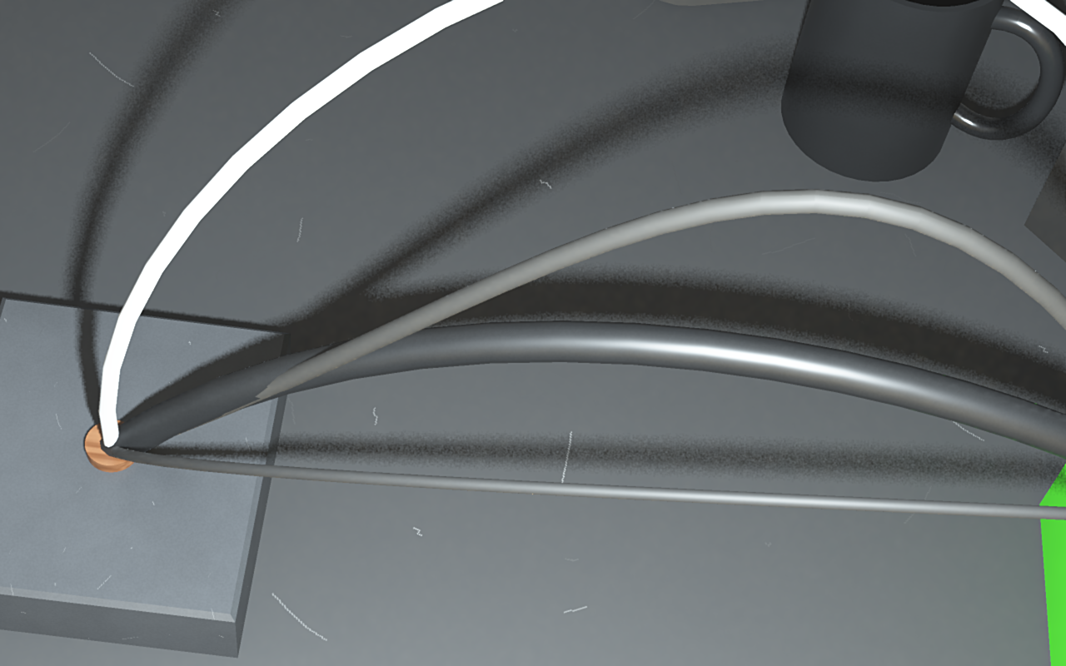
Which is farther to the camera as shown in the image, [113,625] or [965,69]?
[965,69]

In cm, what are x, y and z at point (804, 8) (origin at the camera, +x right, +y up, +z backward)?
(12.8, 15.3, -90.8)

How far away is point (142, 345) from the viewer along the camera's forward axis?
72.9cm

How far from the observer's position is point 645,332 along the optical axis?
1.975ft

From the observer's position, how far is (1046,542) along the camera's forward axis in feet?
2.461

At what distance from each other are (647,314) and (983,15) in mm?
182

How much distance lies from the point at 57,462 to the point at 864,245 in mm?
354

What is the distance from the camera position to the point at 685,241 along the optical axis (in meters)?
0.824

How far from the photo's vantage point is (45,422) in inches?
27.82

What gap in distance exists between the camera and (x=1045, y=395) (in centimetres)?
79.7

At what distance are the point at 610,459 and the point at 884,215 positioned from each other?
271 millimetres

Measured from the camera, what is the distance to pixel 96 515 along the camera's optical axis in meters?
0.688

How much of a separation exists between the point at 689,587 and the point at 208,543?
0.182m

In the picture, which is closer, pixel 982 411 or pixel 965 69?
pixel 982 411

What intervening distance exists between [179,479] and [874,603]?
0.873 feet

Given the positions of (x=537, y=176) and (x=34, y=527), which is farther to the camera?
(x=537, y=176)

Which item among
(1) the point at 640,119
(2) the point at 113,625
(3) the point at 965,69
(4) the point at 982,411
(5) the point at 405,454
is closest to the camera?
(4) the point at 982,411

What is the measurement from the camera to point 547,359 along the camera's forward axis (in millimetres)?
612

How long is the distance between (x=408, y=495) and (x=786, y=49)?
296mm

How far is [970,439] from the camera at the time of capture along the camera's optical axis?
0.781 m

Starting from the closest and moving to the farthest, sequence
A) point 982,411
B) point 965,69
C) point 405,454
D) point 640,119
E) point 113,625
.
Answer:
1. point 982,411
2. point 113,625
3. point 405,454
4. point 965,69
5. point 640,119

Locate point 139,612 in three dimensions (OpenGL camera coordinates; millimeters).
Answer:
(-137, -97, -672)

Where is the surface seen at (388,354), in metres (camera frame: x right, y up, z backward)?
(-0.047, -0.007, -0.628)
